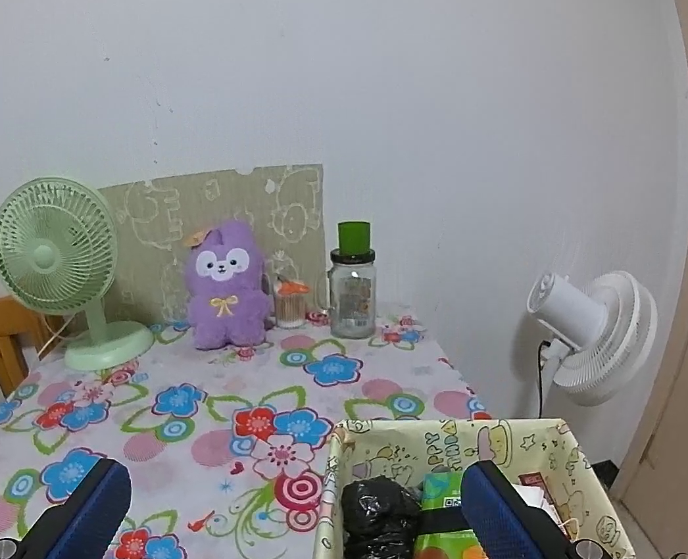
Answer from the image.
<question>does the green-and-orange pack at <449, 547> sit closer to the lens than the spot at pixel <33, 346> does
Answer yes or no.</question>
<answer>yes</answer>
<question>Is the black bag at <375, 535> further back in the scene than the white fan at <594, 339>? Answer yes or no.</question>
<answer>no</answer>
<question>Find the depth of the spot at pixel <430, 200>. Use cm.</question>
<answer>79.1</answer>
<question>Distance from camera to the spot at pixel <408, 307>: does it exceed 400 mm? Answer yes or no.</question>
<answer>yes</answer>
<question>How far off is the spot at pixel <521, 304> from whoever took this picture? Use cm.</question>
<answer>88.8</answer>
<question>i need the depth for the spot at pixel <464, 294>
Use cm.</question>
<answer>85.7</answer>
